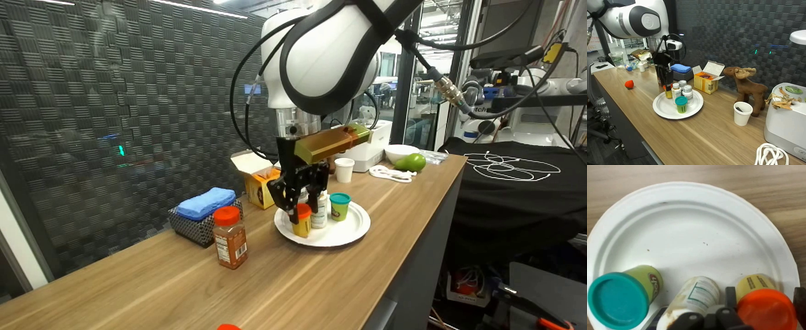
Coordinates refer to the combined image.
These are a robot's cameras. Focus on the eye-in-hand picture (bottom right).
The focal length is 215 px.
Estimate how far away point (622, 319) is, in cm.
18.7
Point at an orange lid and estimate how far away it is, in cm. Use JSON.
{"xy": [766, 317], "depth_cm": 16.0}
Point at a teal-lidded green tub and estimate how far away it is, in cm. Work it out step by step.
Position in the image: (618, 301)
Edge pixels: (620, 272), (634, 327)
Apparent size = sqrt((634 - 620)^2 + (327 - 272)^2) = 57 px
Real size: about 4.8 cm
Distance = focal length * real size / apparent size = 215 * 4.8 / 57 = 18.1 cm
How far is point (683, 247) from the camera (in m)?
0.216
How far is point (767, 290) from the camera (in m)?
0.158
